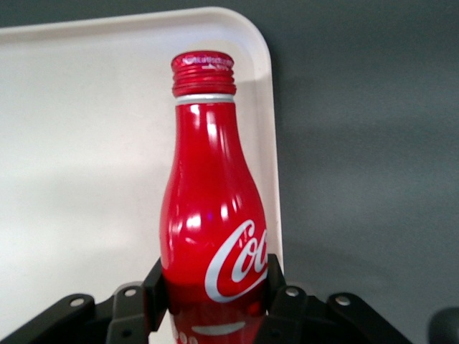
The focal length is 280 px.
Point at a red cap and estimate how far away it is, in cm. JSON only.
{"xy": [203, 71], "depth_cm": 11.1}
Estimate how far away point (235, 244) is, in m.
0.114
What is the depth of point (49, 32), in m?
0.180
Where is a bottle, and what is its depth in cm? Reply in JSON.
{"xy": [212, 225], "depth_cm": 11.2}
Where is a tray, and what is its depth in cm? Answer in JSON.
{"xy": [88, 127], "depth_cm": 19.0}
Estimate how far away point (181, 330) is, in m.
0.126
